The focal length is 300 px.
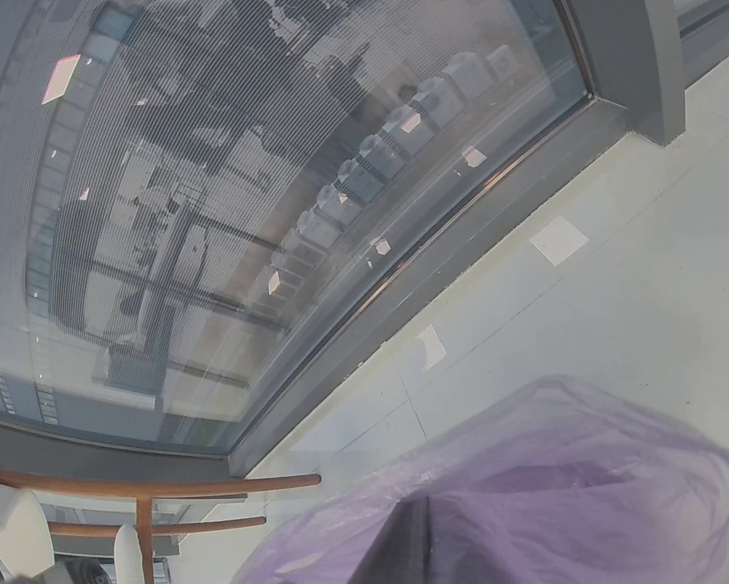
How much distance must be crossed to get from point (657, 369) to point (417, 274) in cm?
40.8

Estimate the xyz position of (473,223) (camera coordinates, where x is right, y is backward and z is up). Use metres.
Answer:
(0.179, -0.479, 0.120)

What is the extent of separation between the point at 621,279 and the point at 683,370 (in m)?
0.15

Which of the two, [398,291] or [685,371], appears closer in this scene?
[685,371]

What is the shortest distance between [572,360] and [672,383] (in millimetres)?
139

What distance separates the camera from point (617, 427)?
0.732 feet

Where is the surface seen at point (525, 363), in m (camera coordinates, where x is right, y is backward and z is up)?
(0.229, -0.374, -0.097)

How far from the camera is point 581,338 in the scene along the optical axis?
13.02 inches

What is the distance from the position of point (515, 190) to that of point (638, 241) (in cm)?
21.0

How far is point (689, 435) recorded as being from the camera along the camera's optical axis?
0.17 metres

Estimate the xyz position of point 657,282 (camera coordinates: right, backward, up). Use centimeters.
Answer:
(38.5, -27.9, 3.2)

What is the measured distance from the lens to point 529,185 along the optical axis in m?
0.44

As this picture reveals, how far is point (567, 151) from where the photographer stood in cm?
39.9

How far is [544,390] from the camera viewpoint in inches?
13.35

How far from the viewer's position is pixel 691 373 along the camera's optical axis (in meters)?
0.21

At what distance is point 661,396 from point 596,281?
18.3 centimetres

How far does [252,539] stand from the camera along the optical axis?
76.9 centimetres

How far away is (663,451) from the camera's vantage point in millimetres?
175

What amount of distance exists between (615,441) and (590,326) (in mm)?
164
